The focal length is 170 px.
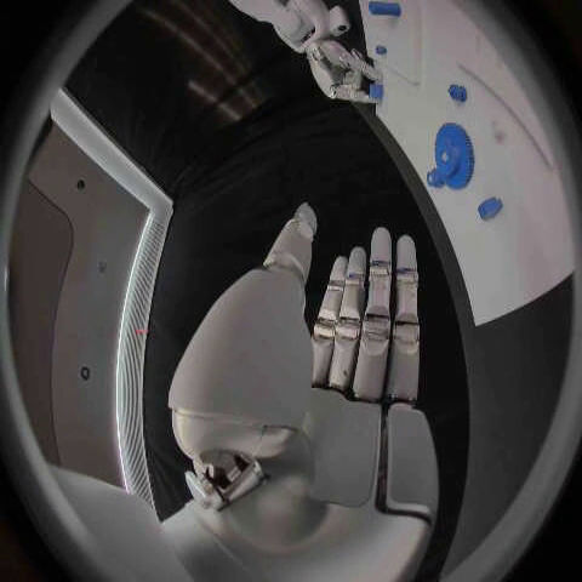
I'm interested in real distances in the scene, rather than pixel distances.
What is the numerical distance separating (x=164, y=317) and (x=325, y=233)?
47.19 inches

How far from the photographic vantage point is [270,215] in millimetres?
857

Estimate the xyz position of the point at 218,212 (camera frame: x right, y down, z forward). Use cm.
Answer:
(-52.5, -45.5, 106.0)

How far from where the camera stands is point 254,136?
115.8 cm

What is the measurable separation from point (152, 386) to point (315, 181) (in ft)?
5.132

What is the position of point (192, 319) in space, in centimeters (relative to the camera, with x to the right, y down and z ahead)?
(-60.4, 12.8, 88.4)

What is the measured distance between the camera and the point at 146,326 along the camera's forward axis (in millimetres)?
1068

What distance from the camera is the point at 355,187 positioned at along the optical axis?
70.6 cm

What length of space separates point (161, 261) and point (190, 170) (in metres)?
0.807

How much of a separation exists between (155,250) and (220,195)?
33.16 inches

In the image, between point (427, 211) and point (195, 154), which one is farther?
point (195, 154)

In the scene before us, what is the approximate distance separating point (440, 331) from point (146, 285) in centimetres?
194.1

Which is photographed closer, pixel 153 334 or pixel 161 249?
pixel 153 334

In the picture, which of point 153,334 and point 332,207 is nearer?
point 332,207

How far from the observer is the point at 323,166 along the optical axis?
2.700ft

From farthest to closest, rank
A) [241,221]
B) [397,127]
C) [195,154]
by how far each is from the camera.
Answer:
[195,154] → [241,221] → [397,127]

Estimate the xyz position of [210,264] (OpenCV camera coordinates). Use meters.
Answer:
(-0.508, -0.137, 0.945)

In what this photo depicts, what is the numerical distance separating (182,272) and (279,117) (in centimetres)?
127.6

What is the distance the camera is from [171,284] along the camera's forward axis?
3.530ft

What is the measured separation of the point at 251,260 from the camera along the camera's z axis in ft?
2.707

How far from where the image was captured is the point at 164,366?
88.6 centimetres

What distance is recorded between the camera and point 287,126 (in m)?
1.081

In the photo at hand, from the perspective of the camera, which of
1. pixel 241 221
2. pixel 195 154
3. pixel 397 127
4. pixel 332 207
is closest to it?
pixel 397 127
